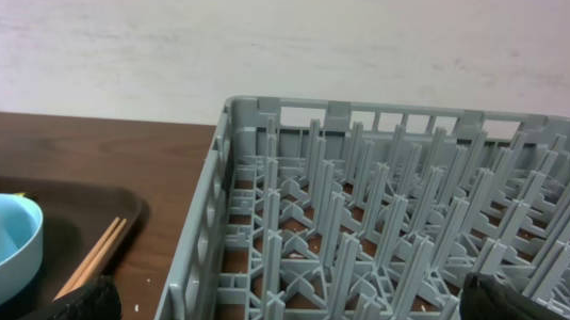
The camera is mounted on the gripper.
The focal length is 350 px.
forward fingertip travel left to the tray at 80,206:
10.4 inches
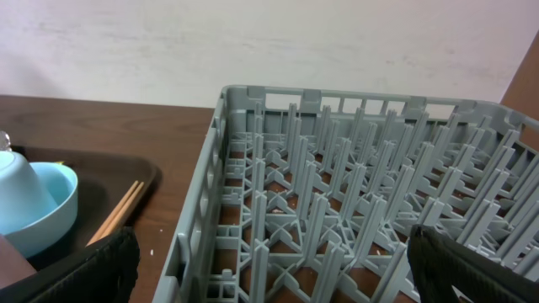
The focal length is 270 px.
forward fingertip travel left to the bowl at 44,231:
5.0 inches
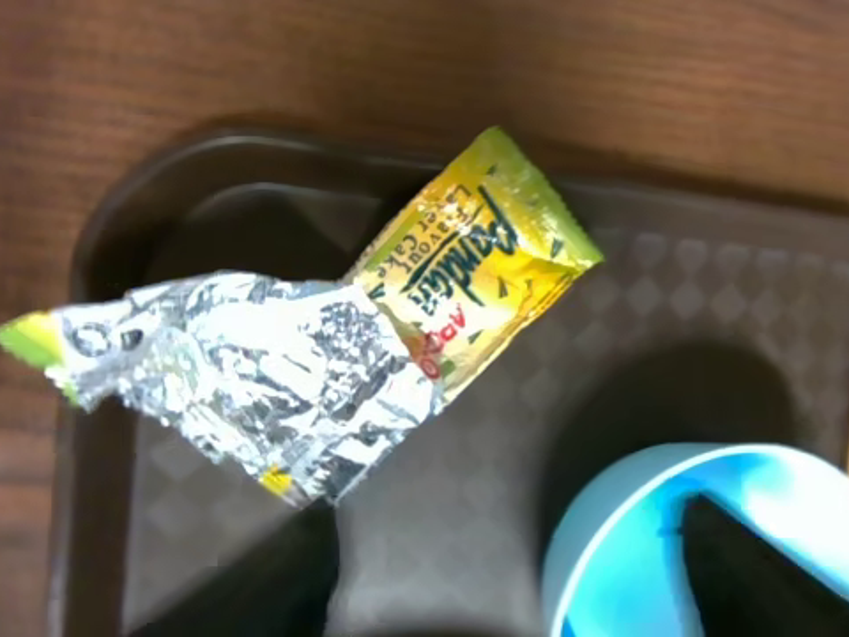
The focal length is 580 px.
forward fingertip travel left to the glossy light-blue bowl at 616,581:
3.1 inches
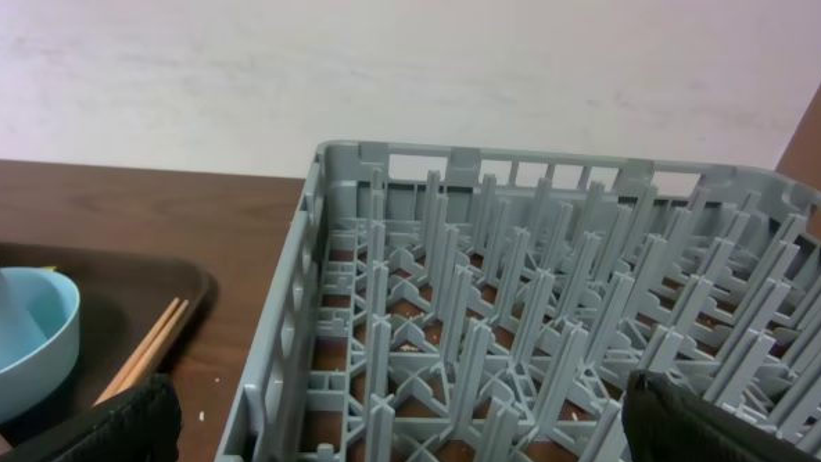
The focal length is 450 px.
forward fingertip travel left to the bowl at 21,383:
5.0 inches
